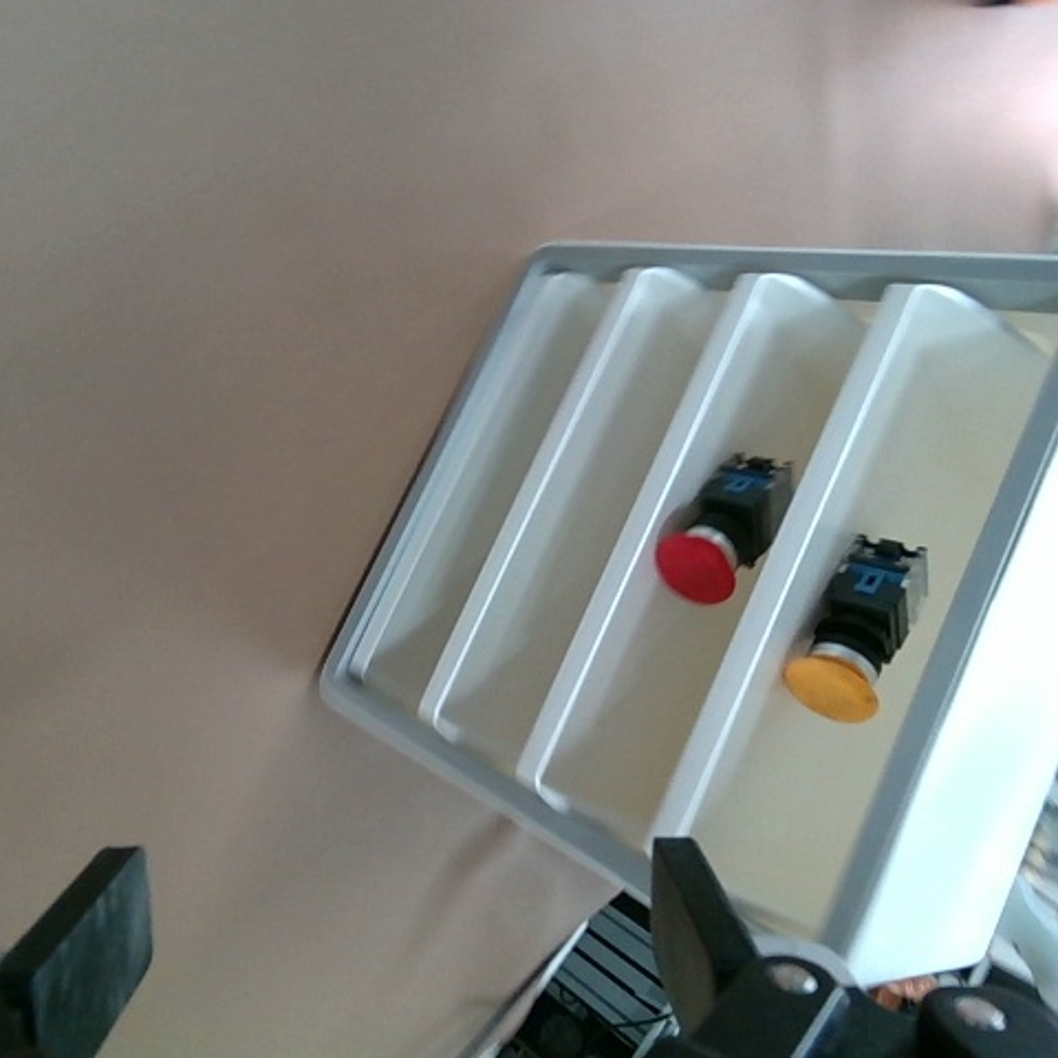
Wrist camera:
(1) How wide must the gripper open to fit around the red button at 706,552? Answer in centimeters. No need to be exact.
Solution: 4 cm.
(2) Give me the range from the camera to the red button at 706,552. Answer in centimeters. No need to be exact.
Solution: 37 cm.
